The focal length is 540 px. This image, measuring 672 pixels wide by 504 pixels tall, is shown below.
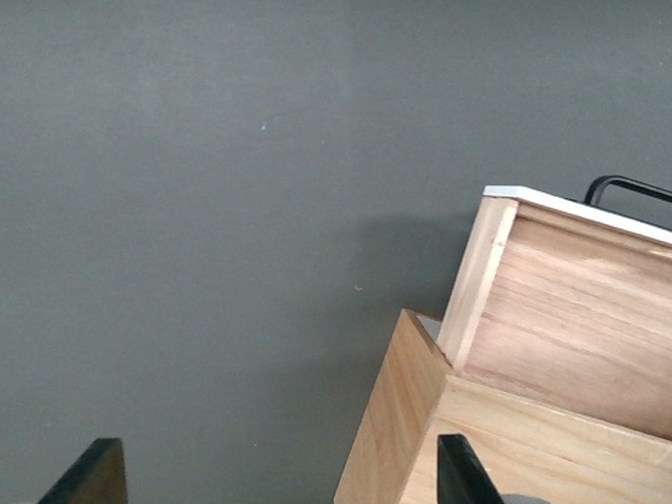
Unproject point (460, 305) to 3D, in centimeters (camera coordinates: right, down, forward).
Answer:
(10.7, 4.6, 46.6)

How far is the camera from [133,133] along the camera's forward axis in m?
0.569

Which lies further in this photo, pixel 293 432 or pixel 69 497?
pixel 293 432

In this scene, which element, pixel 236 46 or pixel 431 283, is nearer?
pixel 236 46

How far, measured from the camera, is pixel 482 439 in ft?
1.364

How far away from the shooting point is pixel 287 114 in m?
0.573

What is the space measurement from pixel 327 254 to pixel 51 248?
1.010ft

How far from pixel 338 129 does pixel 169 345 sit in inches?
12.20

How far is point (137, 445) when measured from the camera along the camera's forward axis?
0.630 m

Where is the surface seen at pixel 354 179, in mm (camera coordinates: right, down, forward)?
(19, -79, 588)

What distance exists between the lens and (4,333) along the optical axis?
60.0 cm

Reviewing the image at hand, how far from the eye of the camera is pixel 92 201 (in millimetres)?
579

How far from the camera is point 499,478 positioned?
16.62 inches

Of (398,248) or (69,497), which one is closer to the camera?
(69,497)

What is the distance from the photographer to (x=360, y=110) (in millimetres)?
576

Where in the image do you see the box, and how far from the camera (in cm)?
(535, 483), 42.4 cm

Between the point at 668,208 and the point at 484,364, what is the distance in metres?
0.306

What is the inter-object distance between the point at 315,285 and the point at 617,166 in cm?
35.7
